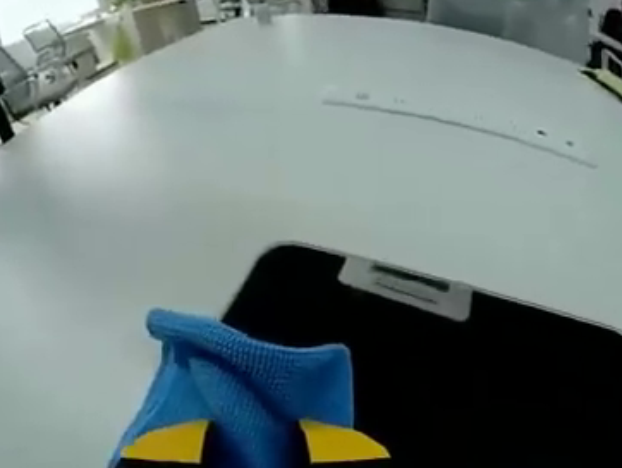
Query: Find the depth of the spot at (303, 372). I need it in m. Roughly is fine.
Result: Approximately 0.11 meters.
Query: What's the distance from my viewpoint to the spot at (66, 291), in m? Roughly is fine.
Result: Roughly 0.18 meters from the viewpoint.
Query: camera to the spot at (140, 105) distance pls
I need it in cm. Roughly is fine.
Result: That's 40 centimeters.
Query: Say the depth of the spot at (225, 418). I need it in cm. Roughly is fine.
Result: That's 10 centimeters.
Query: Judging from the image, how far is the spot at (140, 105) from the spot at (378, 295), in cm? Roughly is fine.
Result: approx 39 centimeters
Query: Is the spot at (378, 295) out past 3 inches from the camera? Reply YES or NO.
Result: YES
